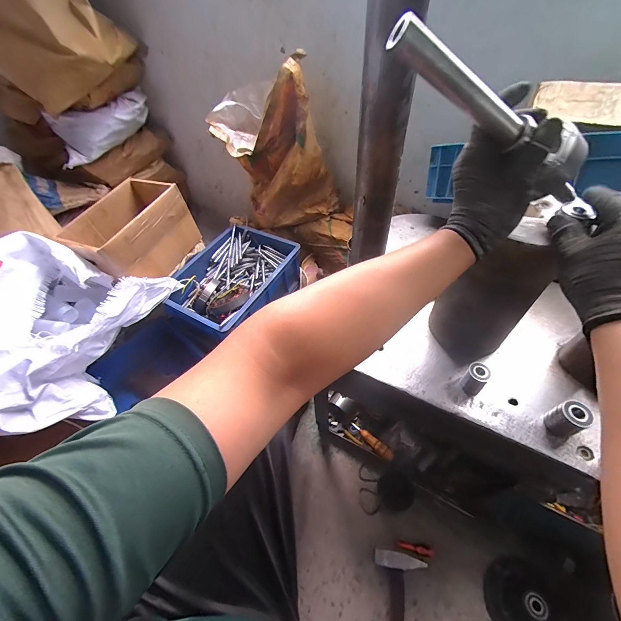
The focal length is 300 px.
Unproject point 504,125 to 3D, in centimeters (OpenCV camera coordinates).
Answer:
(18.2, -17.4, 28.4)

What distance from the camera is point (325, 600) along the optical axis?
0.68 m

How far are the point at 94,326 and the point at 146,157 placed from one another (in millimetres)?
1070

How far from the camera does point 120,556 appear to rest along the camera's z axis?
0.15 metres

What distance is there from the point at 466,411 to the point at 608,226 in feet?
1.02

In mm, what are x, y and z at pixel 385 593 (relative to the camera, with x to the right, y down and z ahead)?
(166, 631, 672)

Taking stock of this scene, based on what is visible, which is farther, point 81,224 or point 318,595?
point 81,224

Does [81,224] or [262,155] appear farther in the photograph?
[262,155]

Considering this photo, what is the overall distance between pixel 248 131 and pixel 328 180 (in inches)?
12.99

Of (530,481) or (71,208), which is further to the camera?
(71,208)

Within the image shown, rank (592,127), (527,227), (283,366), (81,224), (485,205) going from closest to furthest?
(283,366) < (485,205) < (527,227) < (592,127) < (81,224)

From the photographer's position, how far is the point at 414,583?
68.7 centimetres

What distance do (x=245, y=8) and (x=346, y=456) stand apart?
1.47 meters

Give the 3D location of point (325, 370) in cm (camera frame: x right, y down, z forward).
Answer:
(1.4, 5.4, 27.4)

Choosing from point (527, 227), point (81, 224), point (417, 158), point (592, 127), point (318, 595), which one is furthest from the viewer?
point (417, 158)

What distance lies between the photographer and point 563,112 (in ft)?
1.88

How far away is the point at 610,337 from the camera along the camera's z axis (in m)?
0.26

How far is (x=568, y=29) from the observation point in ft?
2.40

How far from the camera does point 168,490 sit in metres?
0.17

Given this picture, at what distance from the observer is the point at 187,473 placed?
18.3 cm

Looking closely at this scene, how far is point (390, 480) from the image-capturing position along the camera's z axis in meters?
0.72

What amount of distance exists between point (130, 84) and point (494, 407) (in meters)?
1.64

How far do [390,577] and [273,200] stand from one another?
1116 millimetres
